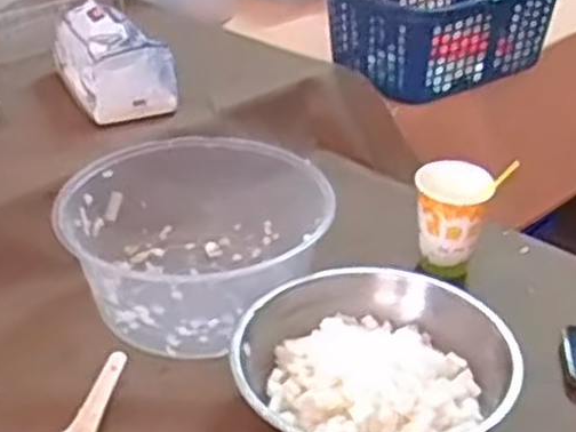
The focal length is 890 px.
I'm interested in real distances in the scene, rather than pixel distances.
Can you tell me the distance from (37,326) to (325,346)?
23.3 cm

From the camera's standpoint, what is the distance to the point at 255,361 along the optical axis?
0.67m

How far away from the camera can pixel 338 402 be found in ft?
2.12

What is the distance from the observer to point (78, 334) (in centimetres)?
72.9

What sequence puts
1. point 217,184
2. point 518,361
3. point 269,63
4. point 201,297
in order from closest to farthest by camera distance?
point 518,361, point 201,297, point 217,184, point 269,63

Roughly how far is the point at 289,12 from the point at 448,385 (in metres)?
0.96

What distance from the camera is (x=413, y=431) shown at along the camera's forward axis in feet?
2.04

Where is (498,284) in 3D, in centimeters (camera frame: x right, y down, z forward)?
(20.7, 6.7, 86.1)

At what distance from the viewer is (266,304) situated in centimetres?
68.3

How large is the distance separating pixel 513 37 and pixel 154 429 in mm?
837

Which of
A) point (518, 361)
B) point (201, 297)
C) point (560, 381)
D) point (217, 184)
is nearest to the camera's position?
point (518, 361)

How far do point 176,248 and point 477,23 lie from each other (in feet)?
1.68

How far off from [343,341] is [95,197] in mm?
273

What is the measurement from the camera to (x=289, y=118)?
3.404 ft

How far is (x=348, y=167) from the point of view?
1.00 meters

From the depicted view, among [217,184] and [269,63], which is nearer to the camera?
[217,184]

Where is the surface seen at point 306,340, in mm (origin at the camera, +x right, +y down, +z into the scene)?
(15, 98, 698)

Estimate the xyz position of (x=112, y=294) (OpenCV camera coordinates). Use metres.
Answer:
(-0.142, 0.063, 0.728)

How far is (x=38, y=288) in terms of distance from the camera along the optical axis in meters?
0.74

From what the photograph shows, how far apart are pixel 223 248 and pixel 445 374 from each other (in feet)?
0.92

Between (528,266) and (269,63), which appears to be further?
(269,63)

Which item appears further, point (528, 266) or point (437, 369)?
point (528, 266)

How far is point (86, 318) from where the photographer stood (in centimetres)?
73.8
